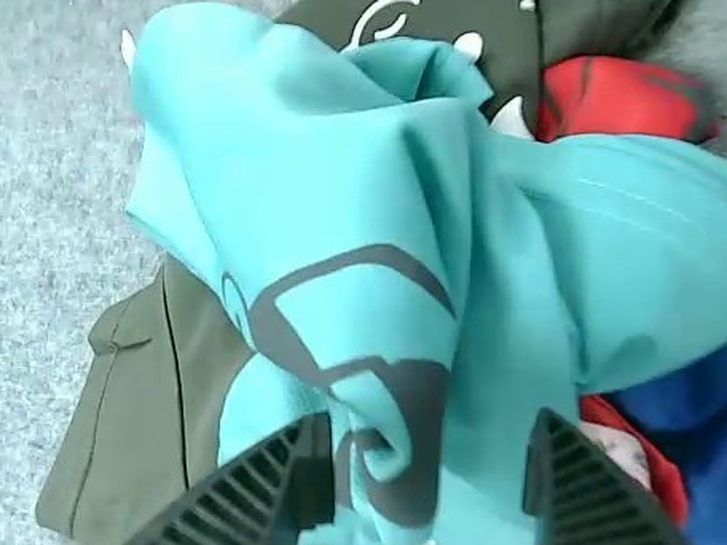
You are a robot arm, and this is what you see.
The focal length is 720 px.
Input: Depth to point <42, 35>, please.
A. 23.2 centimetres B. 37.7 centimetres
Output: B.
Input: Can you tell if point <408, 125> is closer to the camera than point <566, 301>?
A. No B. Yes
Output: B.
Input: In this picture, how far from the camera is point <713, 51>?
A. 25.9 centimetres B. 43.0 centimetres C. 9.4 centimetres D. 15.6 centimetres
Output: A.
Input: Point <327, 383> and point <493, 174>: which is further from the camera?
A. point <327, 383> B. point <493, 174>
Output: B.
Input: what is distance between point <566, 301> and point <408, 125>
A. 12.3 centimetres B. 5.8 centimetres
Output: B.
Input: what is distance of point <40, 244> to the camera
A. 34.7 centimetres B. 17.1 centimetres C. 70.6 centimetres
Output: A.
Input: What's the length of the vector from point <493, 174> to point <713, 51>?
A. 14.4 centimetres B. 28.6 centimetres C. 3.6 centimetres D. 7.2 centimetres
Output: A.
